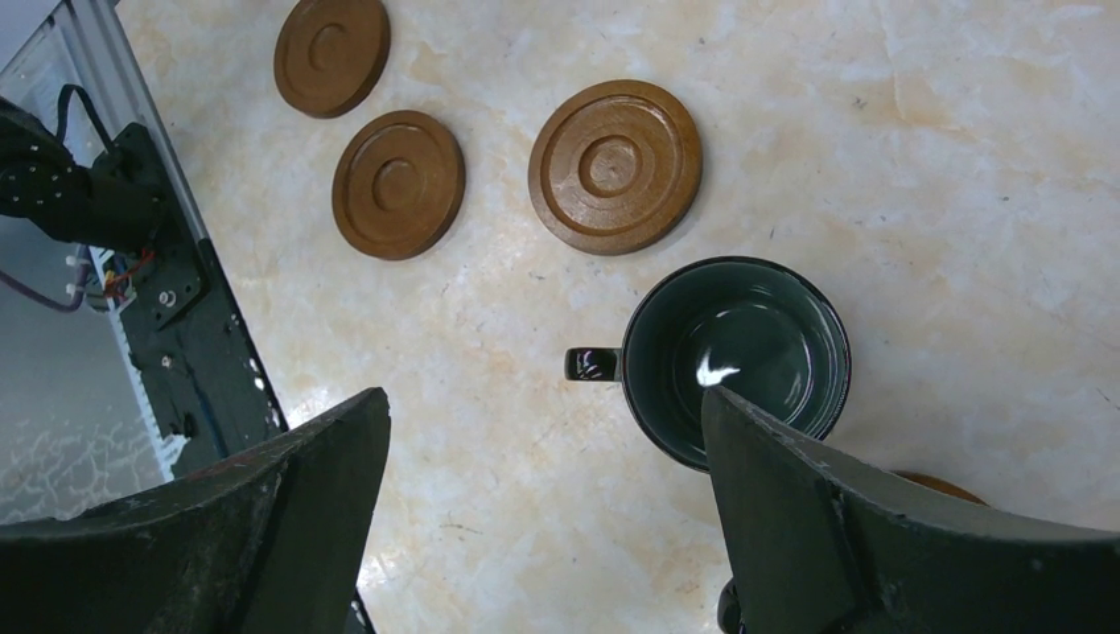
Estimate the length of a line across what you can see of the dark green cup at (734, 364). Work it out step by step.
Physical size ≈ 9.0 cm
Opposite edges: (646, 433), (825, 296)
Size in pixels = √((825 - 646)² + (433 - 296)²) = 225 px
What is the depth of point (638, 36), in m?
0.365
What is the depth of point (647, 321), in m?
0.254
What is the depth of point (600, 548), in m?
0.340
